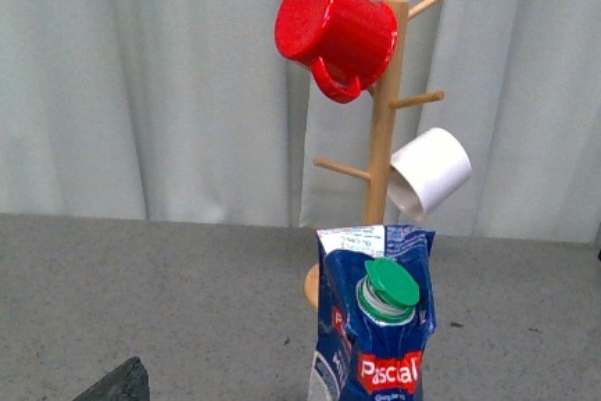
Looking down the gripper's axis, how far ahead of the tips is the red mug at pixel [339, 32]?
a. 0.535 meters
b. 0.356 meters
b
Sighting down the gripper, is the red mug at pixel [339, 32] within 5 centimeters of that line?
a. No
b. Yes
b
